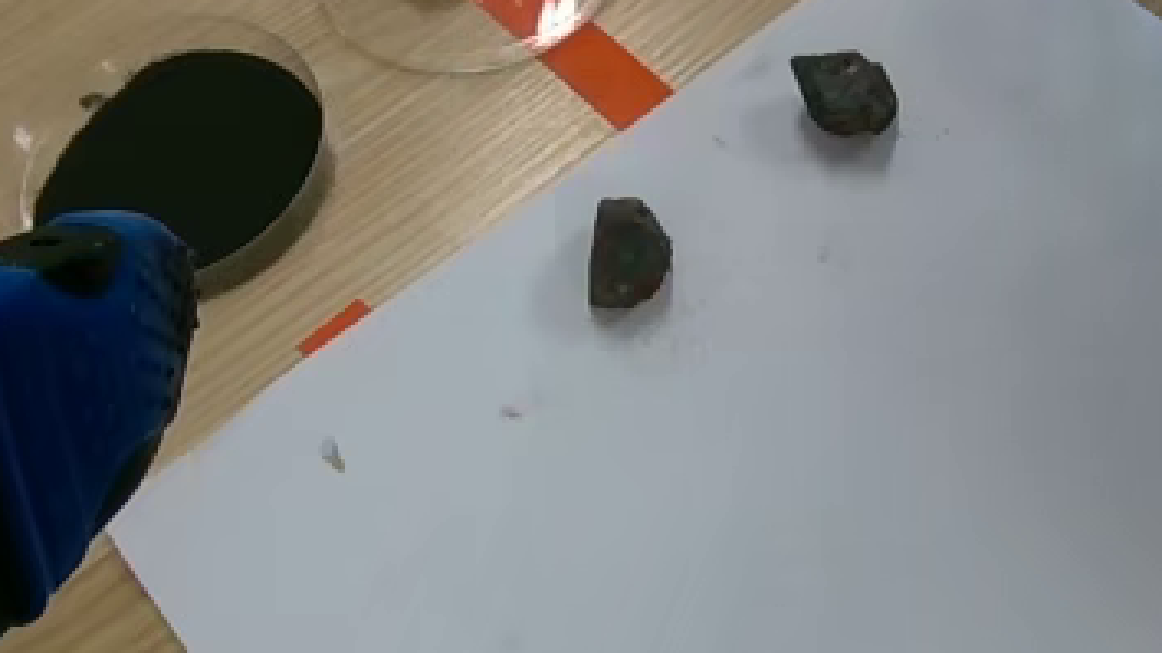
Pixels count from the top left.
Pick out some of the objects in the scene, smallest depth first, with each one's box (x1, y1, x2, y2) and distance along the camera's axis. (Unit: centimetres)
- dark rock: [588, 197, 673, 308], 30.9 cm
- dark rock: [791, 53, 899, 138], 32.8 cm
- clear petri dish: [0, 16, 332, 295], 35.5 cm

